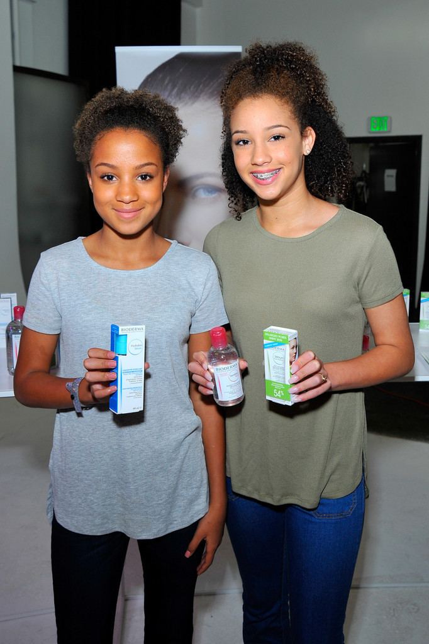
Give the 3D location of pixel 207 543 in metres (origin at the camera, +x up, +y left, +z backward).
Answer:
(-0.49, 0.01, -1.34)

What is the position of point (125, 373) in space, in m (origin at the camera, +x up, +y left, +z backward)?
(-0.09, 0.16, -1.13)

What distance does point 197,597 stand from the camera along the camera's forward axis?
2328 millimetres

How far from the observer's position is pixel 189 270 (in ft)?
4.24

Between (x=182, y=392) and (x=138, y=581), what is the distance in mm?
1458

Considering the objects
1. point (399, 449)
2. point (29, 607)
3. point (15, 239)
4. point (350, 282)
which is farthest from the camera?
point (15, 239)

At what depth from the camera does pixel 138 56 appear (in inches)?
113

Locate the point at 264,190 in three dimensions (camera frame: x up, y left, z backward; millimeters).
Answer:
(284, -108, -1317)

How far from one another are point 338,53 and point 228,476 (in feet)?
19.2

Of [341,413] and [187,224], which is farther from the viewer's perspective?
[187,224]

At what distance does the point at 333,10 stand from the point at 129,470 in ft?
20.2

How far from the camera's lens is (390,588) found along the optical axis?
240 cm

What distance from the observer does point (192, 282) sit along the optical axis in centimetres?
129

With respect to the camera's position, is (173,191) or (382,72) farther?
(382,72)

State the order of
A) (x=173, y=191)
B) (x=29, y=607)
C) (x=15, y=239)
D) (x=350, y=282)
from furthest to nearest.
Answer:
(x=15, y=239) → (x=173, y=191) → (x=29, y=607) → (x=350, y=282)

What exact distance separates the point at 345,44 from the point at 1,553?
5670 millimetres

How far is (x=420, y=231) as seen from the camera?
254 inches

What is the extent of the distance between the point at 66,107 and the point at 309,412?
3.99 m

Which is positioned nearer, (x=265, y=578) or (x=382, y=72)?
(x=265, y=578)

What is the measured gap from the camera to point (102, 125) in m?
1.27

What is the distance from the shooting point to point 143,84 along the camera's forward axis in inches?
114

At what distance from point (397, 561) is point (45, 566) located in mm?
1533

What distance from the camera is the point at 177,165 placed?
2963 millimetres
